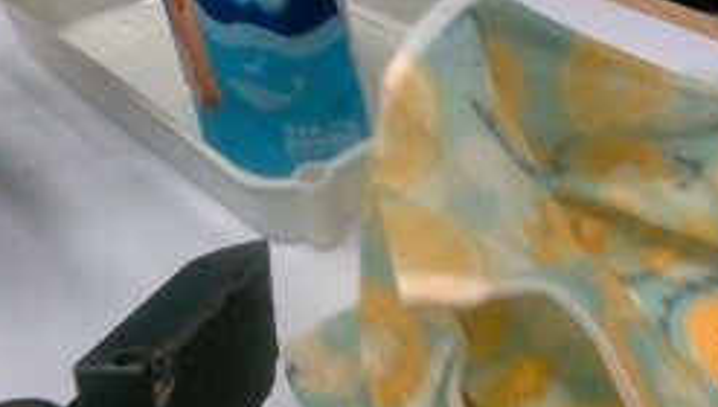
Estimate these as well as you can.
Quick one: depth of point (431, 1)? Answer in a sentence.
In this image, the depth of point (431, 1) is roughly 425 millimetres.
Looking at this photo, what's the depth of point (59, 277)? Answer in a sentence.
Along the camera's viewing axis, point (59, 277) is 291 millimetres out.
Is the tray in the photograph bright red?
No, the tray is white.
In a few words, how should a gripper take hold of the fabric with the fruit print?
Pinch a raised fold gently.
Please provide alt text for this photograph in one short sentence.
A blue package stands in a white tray beside crumpled fabric printed with yellow citrus slices.
